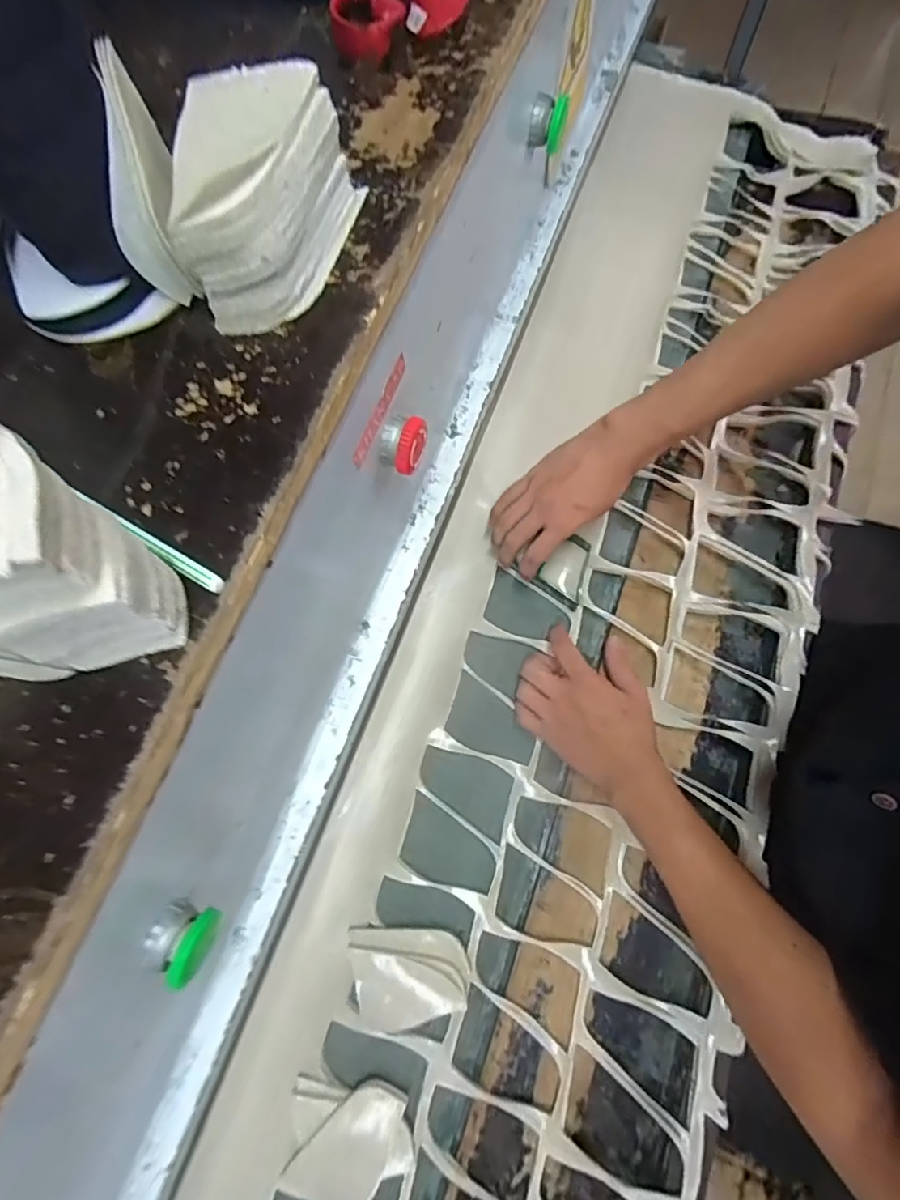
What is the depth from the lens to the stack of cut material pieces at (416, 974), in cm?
44.7
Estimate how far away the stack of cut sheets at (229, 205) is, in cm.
26.9
